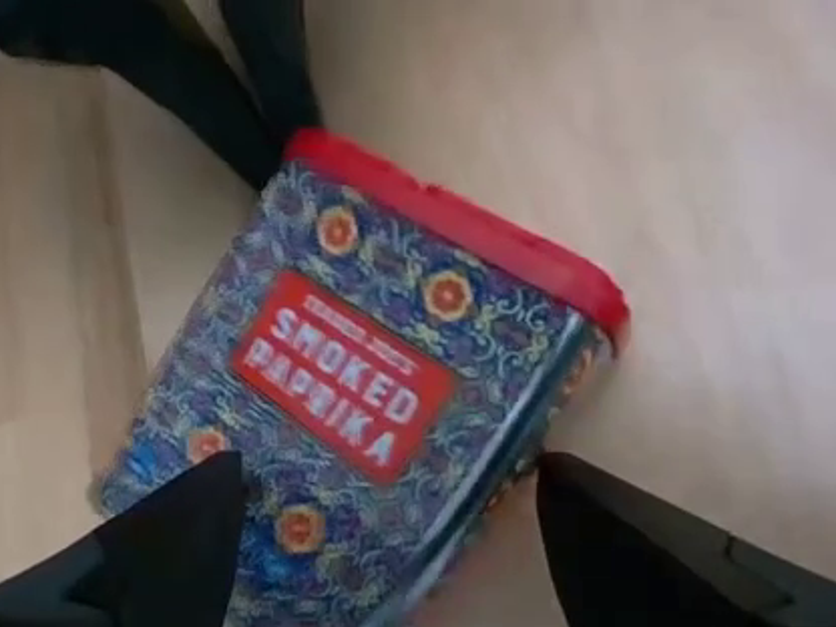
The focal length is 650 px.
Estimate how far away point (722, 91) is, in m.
0.126
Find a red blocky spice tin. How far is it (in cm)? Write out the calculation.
Pixel: (394, 338)
Edges: (229, 619), (478, 210)
Size in the image = √((478 - 229)² + (619 - 210)²) = 479 px
Real size ≈ 7.9 cm
Distance from the camera = focal length × real size / size in the image = 650 × 7.9 / 479 = 10.7 cm
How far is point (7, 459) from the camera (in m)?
0.195
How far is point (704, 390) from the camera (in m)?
0.122
